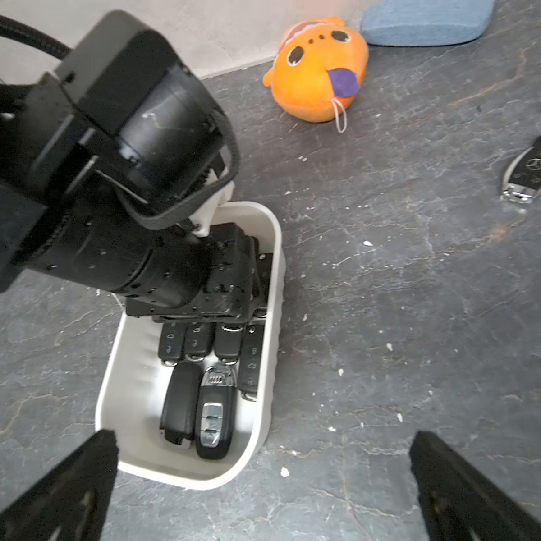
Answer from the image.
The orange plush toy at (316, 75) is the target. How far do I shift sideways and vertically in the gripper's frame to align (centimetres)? 5.1 to the right / 11.9 up
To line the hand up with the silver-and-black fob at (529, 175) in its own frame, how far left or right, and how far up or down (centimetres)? 24.7 to the right / 3.5 up
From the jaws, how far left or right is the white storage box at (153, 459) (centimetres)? 10.5 to the left
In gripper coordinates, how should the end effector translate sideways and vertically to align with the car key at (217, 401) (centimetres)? 5.2 to the left / 15.2 down
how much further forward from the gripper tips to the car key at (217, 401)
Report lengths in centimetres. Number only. 15.0
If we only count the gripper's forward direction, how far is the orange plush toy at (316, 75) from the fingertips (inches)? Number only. 13.2
